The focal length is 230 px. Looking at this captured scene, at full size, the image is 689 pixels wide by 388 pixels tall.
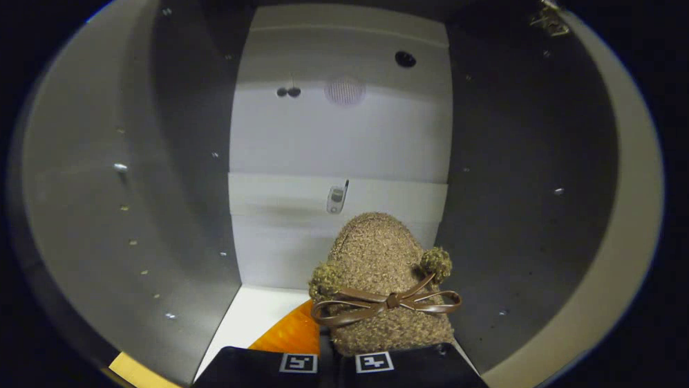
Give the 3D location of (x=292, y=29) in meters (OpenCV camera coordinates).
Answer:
(-0.083, -0.315, 0.272)

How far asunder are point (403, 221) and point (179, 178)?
1.050 ft

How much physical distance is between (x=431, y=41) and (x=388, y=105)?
182 millimetres

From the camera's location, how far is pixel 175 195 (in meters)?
0.18

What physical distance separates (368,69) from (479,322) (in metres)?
0.44

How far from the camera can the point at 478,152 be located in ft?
0.88

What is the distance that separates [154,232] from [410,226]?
0.35 metres

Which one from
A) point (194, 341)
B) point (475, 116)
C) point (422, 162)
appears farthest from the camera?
point (422, 162)

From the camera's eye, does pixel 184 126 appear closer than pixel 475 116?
Yes

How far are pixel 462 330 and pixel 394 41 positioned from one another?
1.712 ft

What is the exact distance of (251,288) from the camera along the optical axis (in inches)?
13.86

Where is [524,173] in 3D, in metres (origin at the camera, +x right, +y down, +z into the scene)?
(0.191, -0.026, 0.184)

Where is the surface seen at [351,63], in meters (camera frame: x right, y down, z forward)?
(0.012, -0.232, 0.297)

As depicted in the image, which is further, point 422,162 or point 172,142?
point 422,162

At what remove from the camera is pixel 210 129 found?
0.801 ft

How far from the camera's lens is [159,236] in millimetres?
156

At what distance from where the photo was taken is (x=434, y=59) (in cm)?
30.1

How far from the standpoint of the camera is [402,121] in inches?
12.68

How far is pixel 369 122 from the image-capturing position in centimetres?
31.9

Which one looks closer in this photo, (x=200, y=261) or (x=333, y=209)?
(x=200, y=261)

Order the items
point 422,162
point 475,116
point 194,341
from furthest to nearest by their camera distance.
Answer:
point 422,162
point 475,116
point 194,341

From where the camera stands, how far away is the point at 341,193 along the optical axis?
33.6 centimetres

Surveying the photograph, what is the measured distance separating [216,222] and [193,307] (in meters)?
0.14
